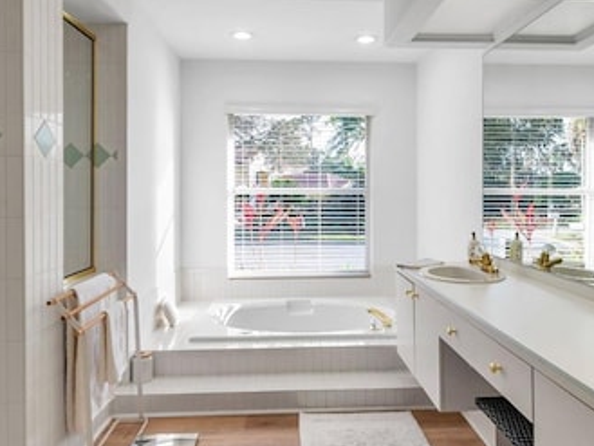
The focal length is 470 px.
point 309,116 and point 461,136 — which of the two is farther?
point 309,116

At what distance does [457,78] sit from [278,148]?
1.66 m

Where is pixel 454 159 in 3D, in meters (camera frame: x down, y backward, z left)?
(-0.44, -3.18, -1.08)

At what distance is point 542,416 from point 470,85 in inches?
82.0

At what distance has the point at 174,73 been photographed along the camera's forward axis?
377cm

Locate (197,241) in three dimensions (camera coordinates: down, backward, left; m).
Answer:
(0.14, -4.09, 0.84)

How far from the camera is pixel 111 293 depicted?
231 cm

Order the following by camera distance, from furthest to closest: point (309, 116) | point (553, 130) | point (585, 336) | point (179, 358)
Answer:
point (309, 116) → point (179, 358) → point (553, 130) → point (585, 336)

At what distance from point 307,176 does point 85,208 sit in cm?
202

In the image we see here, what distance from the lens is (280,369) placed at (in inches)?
118

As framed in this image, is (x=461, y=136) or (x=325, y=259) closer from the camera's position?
(x=461, y=136)

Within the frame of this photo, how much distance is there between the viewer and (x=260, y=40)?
343 centimetres

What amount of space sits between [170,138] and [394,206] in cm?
196

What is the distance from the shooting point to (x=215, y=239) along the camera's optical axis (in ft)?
13.5

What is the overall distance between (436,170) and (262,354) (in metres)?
1.87

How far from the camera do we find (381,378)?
2.92m

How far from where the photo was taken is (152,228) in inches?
127

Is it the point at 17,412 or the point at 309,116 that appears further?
the point at 309,116

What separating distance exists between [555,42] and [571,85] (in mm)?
233

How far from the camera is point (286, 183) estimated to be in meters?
4.13

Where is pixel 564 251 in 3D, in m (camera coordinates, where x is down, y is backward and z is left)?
(0.13, -2.16, -1.24)

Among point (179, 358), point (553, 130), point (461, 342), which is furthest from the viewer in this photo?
point (179, 358)

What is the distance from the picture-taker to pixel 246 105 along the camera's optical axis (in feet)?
13.1
